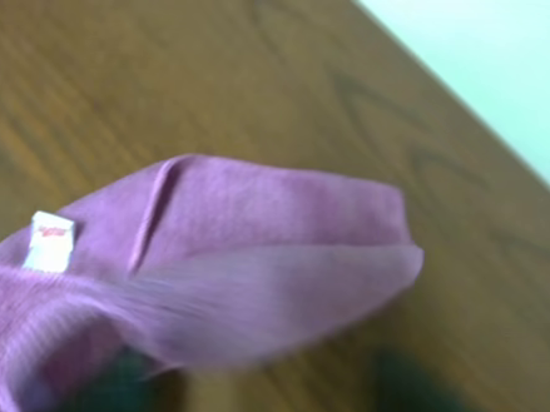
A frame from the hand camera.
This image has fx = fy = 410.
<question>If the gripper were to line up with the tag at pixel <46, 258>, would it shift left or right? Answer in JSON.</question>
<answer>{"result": "left"}</answer>
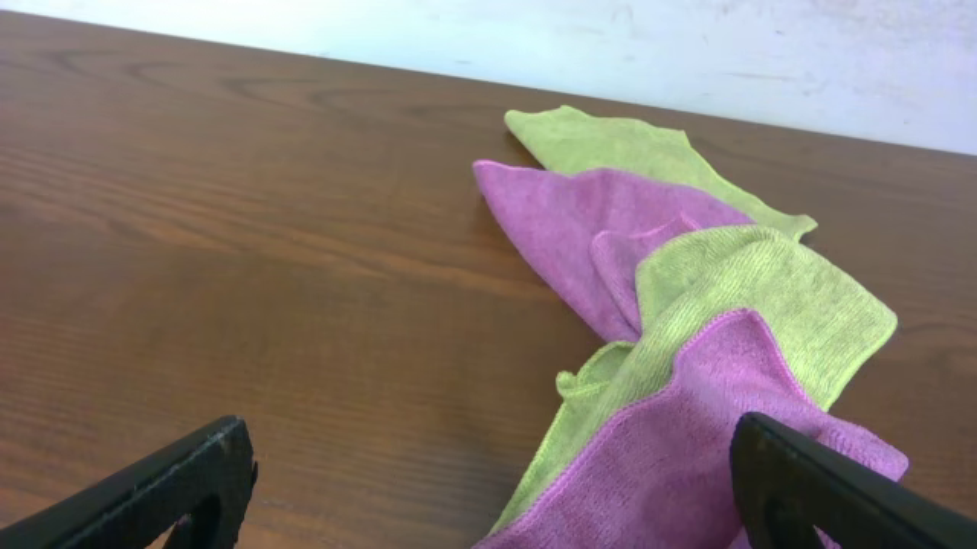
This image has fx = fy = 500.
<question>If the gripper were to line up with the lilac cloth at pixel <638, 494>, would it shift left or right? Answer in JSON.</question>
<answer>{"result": "right"}</answer>
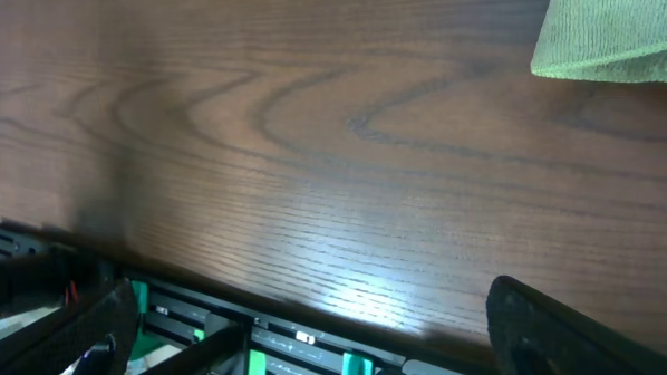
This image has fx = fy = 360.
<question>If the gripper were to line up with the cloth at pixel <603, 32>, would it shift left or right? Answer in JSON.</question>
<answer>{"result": "right"}</answer>
